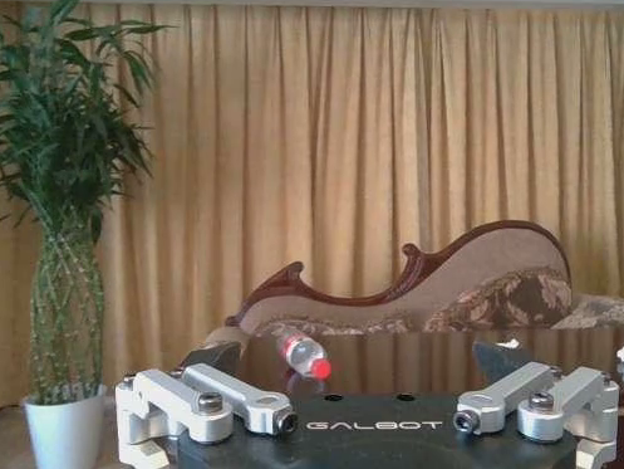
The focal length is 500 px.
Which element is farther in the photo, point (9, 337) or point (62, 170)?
point (9, 337)

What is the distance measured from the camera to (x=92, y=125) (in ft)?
7.171

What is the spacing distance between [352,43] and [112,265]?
1911mm

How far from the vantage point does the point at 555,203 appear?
2977mm

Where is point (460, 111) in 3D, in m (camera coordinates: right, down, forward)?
(0.895, -0.744, 2.948)

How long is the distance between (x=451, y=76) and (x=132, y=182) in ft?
6.525

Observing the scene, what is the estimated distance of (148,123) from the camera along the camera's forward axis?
9.422 ft

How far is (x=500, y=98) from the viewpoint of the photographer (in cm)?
299.7

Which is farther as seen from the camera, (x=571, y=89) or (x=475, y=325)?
(x=571, y=89)

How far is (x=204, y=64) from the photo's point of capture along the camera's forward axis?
114.27 inches

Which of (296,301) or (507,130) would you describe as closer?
(296,301)

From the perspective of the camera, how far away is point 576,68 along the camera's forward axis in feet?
9.749

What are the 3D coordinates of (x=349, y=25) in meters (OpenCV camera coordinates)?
(0.225, -1.239, 2.929)

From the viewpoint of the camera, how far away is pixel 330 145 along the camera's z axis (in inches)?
116.33

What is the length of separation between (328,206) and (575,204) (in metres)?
1.543

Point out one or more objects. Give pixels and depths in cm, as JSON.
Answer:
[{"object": "red cap", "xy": [322, 370], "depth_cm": 90.1}]

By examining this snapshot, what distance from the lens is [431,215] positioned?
297.6cm

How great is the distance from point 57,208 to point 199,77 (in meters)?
1.161
